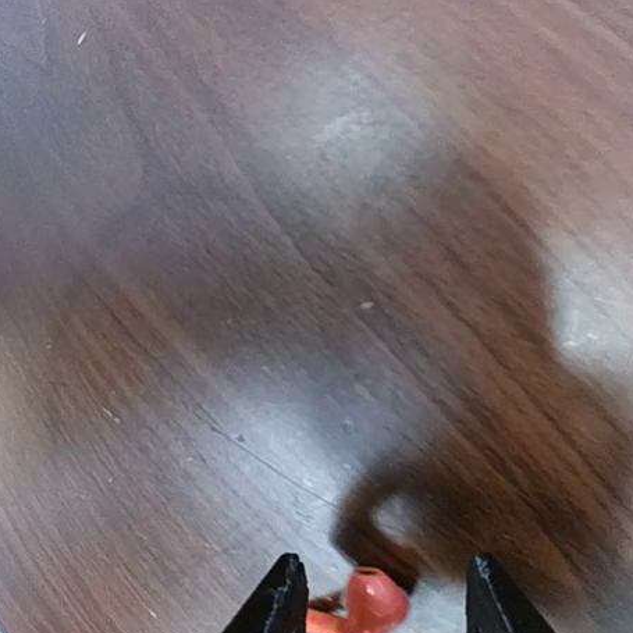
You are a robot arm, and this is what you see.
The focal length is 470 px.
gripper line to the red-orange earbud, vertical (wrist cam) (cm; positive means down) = 0.8
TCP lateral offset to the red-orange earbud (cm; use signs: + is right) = -0.2
